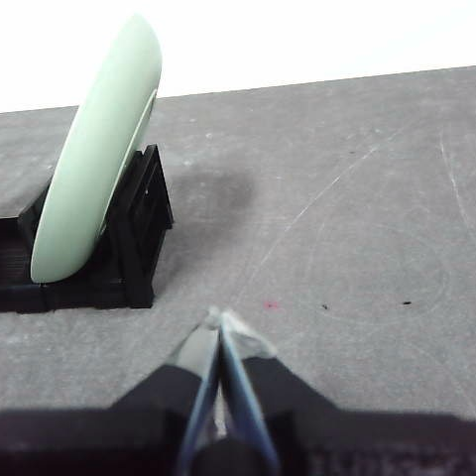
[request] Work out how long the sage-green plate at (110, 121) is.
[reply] 173 mm
